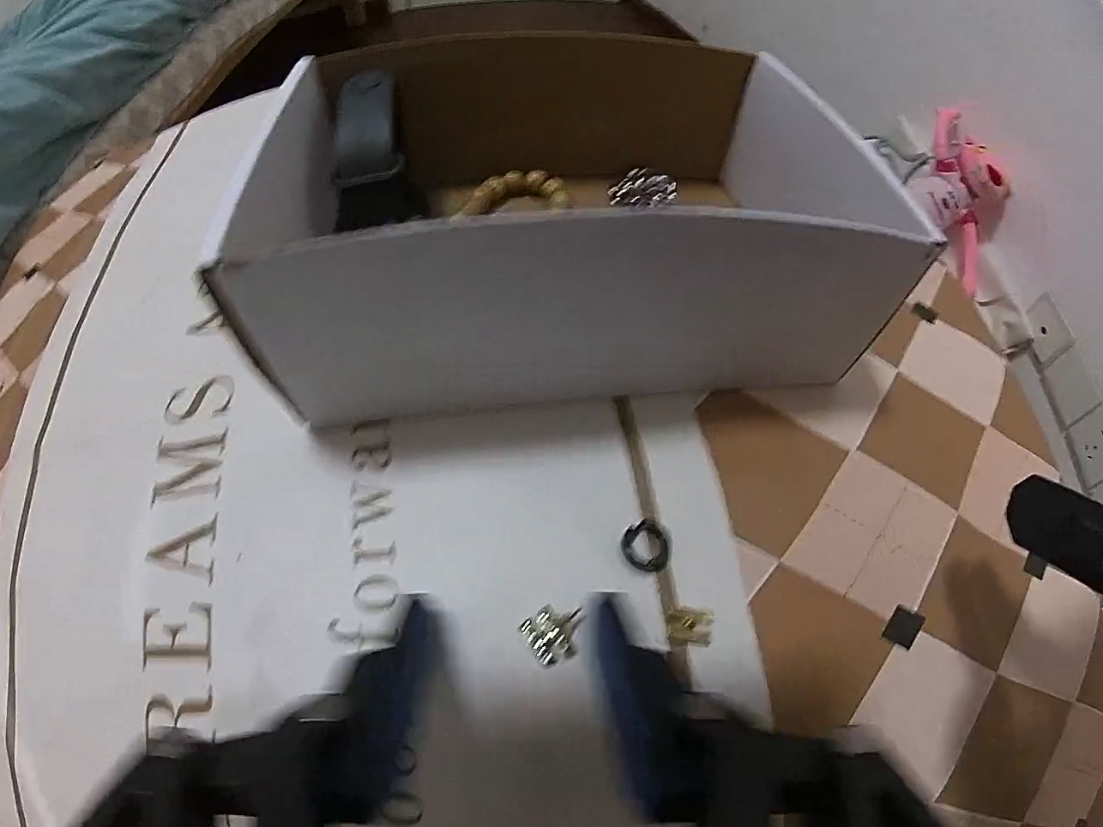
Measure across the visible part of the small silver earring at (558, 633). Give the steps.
Physical span ≈ 1.5 cm
Endpoints: (542, 606), (572, 657)
Span in the image = √((572 - 542)² + (657 - 606)²) = 59 px
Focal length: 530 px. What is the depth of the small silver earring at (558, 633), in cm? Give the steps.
Distance from the camera = focal length · physical span / span in the image = 530 · 1.5 / 59 = 13.5 cm
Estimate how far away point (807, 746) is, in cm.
6.8
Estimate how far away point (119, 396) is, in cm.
16.0
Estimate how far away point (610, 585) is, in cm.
13.2
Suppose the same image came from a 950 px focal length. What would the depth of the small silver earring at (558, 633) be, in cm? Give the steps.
Distance from the camera = focal length · physical span / span in the image = 950 · 1.5 / 59 = 24.2 cm
